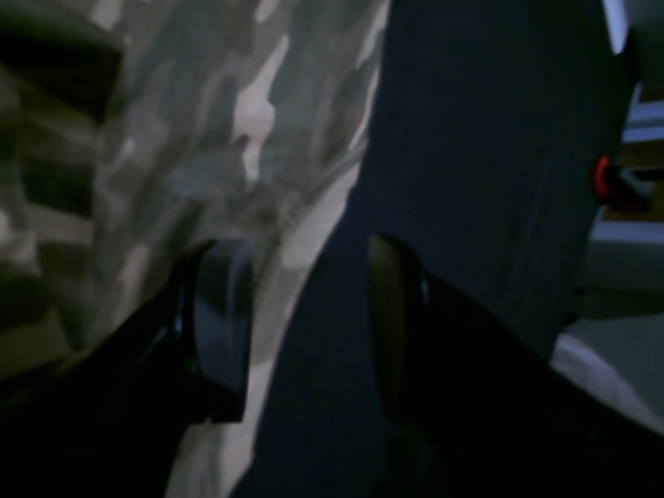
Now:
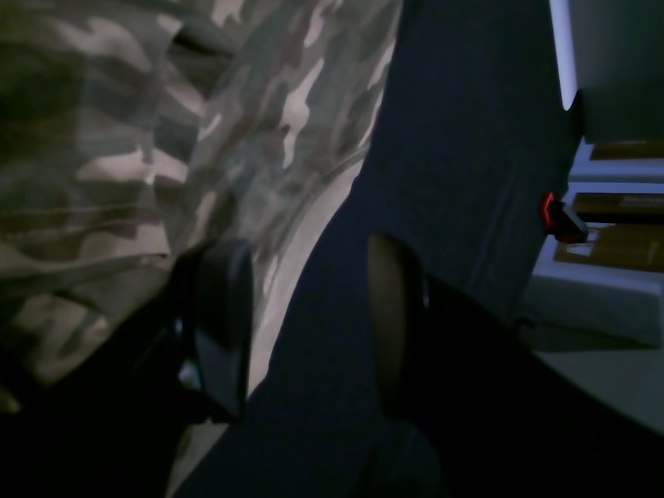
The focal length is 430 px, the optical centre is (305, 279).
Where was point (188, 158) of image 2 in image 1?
[88, 211]
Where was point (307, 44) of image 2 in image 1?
[260, 19]
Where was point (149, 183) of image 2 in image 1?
[24, 259]
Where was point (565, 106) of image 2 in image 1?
[616, 50]
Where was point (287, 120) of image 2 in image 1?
[243, 129]
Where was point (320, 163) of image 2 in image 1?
[298, 179]
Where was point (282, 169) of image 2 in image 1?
[244, 195]
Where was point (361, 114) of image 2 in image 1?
[350, 104]
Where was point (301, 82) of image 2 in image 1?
[258, 74]
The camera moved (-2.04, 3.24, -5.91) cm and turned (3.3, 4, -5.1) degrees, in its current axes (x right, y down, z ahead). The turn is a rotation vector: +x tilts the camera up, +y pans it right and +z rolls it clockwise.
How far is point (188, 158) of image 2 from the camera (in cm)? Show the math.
Match in image 1: (88, 211)
Lens distortion: small
With the camera's turn undone = (88, 211) rotated by (-3.3, -4, 5.1) degrees = (57, 213)
Disparity in x = 57 - 188 = -131 px
Pixels from centre = 57 - 305 = -248 px
Depth = (focal length · move right - pixels from centre · move ahead) / disparity = (430 · (-2.04) - (-248) · (-5.91)) / (-131) = (-877.2 - 1465.68) / (-131) = -2342.88 / (-131) = 17.9 cm
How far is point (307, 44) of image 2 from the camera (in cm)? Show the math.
Match in image 1: (260, 19)
Lens distortion: small
With the camera's turn undone = (260, 19) rotated by (-3.3, -4, 5.1) degrees = (253, 46)
Disparity in x = 253 - 307 = -54 px
Pixels from centre = 253 - 305 = -52 px
Depth = (focal length · move right - pixels from centre · move ahead) / disparity = (430 · (-2.04) - (-52) · (-5.91)) / (-54) = (-877.2 - 307.32) / (-54) = -1184.52 / (-54) = 21.9 cm
